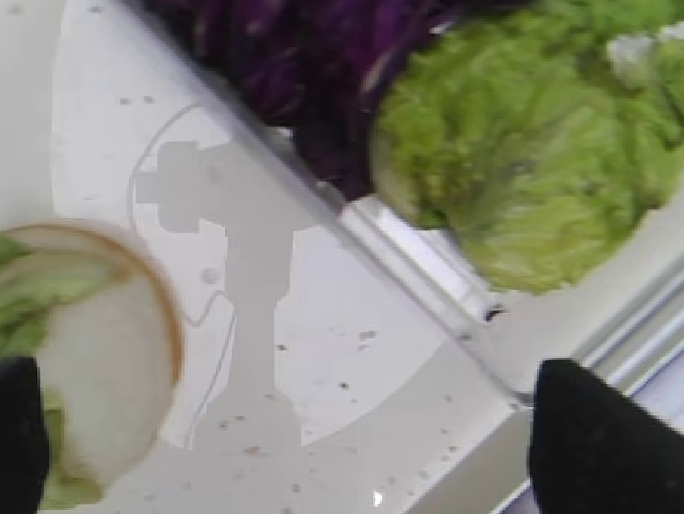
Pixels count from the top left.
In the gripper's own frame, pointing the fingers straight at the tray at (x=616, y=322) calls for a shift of 11.9 cm to the right and 5.9 cm down.
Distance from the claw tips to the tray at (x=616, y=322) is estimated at 18.6 cm.
